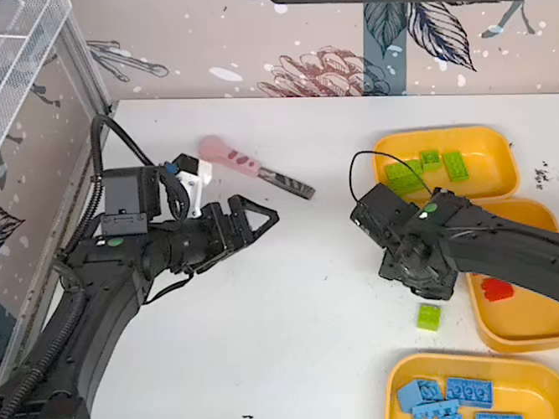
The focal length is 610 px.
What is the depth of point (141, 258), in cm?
62.4
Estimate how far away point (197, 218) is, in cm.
77.8
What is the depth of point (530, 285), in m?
0.604
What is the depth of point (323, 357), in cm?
90.5
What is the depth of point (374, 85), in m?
1.276
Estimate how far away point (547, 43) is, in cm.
120.5
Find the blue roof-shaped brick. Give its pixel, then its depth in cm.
(412, 393), 83.1 cm
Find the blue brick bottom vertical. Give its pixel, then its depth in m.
(429, 411), 0.823 m
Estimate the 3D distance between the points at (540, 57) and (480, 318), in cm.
59.1
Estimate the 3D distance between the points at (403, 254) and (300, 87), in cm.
65.2
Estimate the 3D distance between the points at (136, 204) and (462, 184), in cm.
61.3
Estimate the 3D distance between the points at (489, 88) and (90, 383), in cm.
98.2
